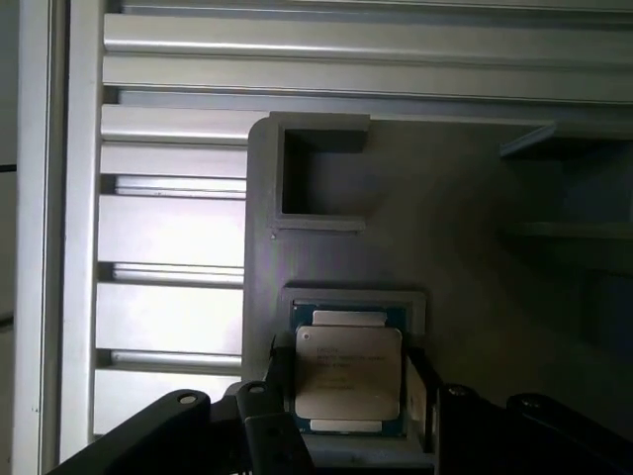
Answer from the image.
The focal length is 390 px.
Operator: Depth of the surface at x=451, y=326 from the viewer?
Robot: 16.7 cm.
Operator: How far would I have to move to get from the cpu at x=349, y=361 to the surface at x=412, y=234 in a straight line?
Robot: 5.9 cm.
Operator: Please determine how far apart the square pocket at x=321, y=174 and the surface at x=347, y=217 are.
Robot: 4.3 cm.
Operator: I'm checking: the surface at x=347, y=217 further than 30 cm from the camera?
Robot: No.
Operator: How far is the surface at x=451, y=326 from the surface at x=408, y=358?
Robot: 3.0 cm.
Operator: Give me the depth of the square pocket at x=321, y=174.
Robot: 16.5 cm.
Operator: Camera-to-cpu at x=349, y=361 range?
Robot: 15.5 cm.
